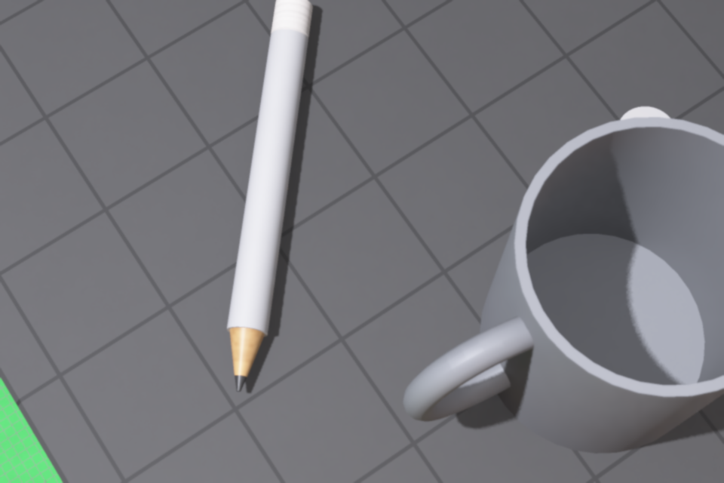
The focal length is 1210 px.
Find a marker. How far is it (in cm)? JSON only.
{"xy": [268, 184], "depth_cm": 42.4}
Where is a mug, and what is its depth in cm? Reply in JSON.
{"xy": [603, 293], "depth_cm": 42.2}
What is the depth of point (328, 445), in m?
0.409
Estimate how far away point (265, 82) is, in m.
0.440
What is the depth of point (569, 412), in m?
0.364
